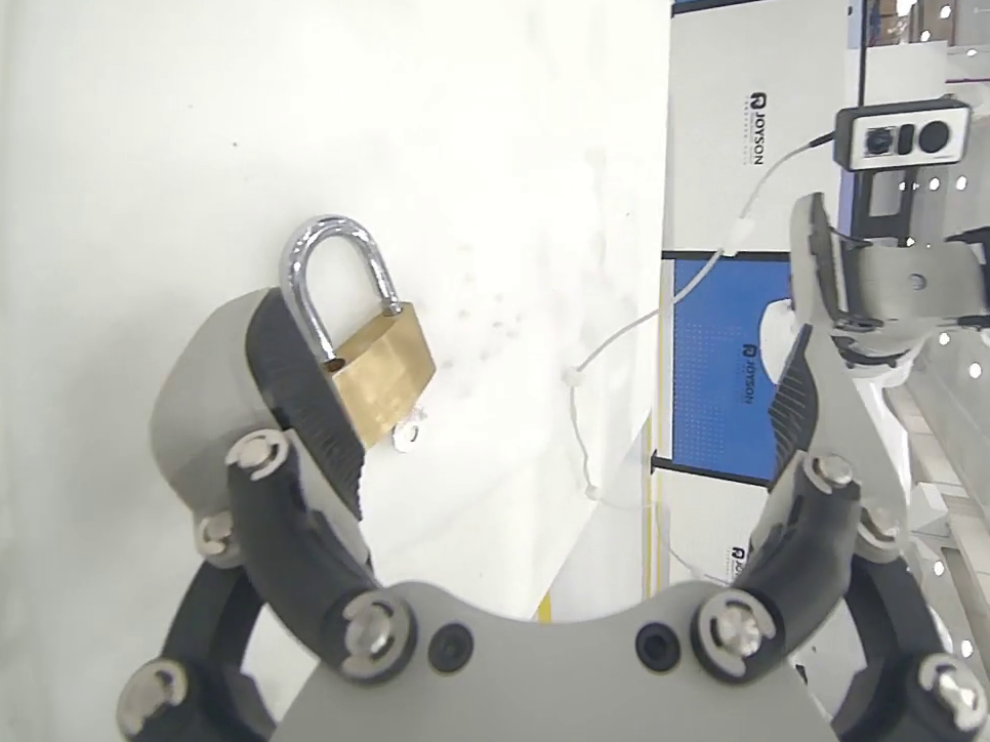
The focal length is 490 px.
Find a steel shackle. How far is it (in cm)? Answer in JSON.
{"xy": [324, 228], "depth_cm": 15.1}
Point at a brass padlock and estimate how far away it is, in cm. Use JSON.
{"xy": [383, 370], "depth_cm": 17.1}
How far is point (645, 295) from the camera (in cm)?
56.1
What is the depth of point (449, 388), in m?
0.229
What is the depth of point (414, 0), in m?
0.181
